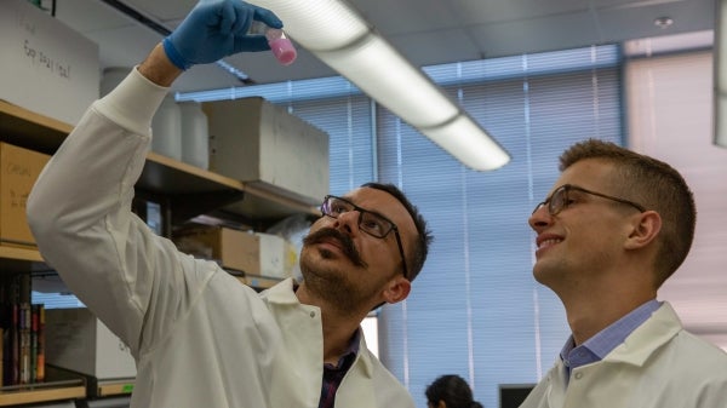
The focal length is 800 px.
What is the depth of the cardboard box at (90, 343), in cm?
247.1
